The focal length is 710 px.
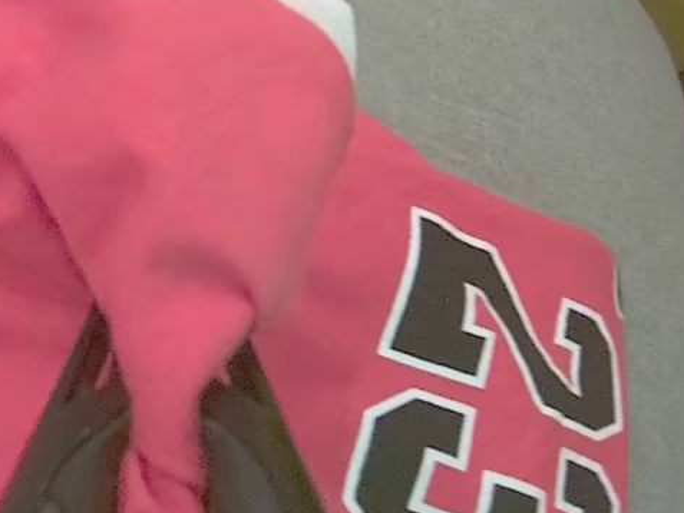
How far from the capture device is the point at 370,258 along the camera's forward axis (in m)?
0.208

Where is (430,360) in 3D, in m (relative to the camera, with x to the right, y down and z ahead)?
(0.023, 0.028, 0.205)

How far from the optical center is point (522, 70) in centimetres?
30.8

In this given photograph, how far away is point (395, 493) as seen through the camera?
187mm

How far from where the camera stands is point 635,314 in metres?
0.295

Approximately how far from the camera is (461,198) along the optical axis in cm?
23.5

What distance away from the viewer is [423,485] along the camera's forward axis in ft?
0.631

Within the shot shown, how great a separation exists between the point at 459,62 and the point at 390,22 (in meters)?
0.032

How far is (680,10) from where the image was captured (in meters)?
0.483

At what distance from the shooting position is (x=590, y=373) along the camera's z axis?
9.22 inches

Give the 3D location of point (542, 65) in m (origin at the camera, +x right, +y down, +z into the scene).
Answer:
(0.080, -0.079, 0.318)

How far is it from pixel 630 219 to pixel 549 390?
11.9cm

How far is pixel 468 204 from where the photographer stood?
236 mm

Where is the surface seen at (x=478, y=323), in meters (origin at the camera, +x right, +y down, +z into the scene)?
(0.037, 0.019, 0.217)
